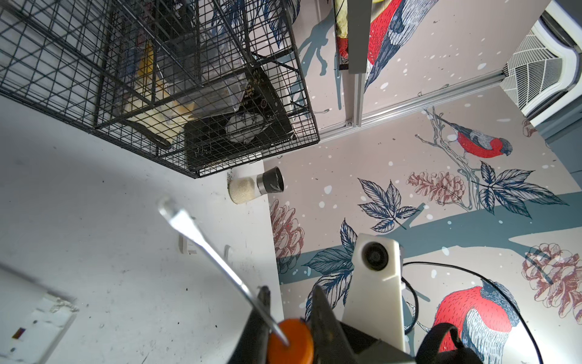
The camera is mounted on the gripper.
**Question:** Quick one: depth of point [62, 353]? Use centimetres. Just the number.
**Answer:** 17.3

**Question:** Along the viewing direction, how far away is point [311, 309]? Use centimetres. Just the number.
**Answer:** 7.8

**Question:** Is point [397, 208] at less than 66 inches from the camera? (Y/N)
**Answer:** Y

